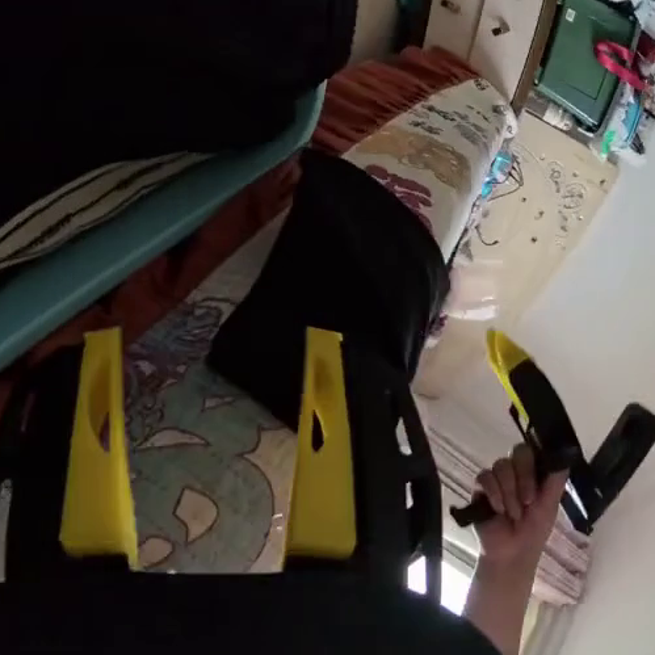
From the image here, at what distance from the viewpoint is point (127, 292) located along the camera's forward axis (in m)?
0.170

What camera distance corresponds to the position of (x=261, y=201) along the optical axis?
0.824ft

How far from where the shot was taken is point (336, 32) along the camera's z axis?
7.05 inches

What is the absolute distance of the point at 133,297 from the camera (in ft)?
0.559

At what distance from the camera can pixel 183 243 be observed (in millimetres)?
199

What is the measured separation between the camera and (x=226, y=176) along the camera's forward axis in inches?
8.37

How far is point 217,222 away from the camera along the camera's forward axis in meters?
0.220

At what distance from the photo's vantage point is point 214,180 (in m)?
0.206

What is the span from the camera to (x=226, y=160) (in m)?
0.218
